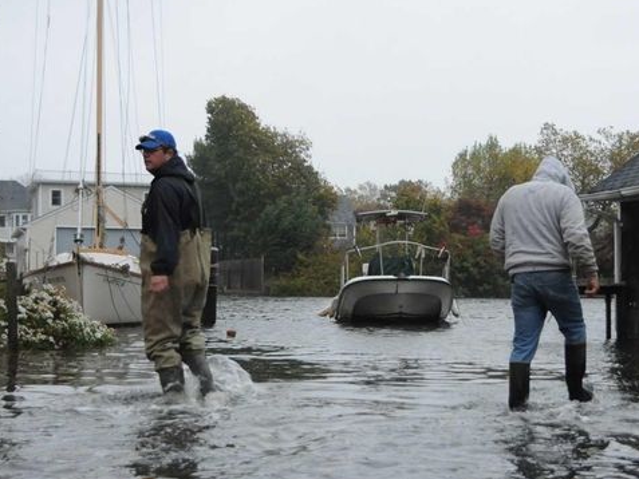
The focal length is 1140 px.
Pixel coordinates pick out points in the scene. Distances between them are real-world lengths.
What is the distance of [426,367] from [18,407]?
5.64 meters

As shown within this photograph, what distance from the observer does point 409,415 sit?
7.64 meters

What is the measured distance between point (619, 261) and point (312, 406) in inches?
473

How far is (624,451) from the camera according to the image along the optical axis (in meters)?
6.00

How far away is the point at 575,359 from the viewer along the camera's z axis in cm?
786

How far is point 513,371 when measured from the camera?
783 cm

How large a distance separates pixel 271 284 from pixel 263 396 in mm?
60938

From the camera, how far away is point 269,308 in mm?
40222

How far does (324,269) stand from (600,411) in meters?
61.6

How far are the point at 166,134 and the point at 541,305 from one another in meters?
2.97

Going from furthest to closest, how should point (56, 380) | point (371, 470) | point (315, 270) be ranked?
point (315, 270) > point (56, 380) > point (371, 470)

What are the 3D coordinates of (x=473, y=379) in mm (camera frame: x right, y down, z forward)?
(1483, 1348, 10925)

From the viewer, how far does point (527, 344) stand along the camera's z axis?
7.88 m

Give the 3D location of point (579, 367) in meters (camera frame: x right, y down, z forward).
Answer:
(1.81, 0.89, 7.86)

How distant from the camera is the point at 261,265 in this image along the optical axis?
7041cm

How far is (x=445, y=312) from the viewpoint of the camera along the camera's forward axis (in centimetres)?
2792

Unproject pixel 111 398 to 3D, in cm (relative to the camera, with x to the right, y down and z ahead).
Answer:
(-154, 118, 855)

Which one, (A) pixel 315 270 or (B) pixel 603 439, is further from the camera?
(A) pixel 315 270

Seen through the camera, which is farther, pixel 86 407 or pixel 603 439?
pixel 86 407

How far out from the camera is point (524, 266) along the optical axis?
7.95 meters

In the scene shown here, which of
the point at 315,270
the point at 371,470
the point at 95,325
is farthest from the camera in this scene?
the point at 315,270

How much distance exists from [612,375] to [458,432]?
4.82 metres

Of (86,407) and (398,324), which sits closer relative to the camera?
(86,407)
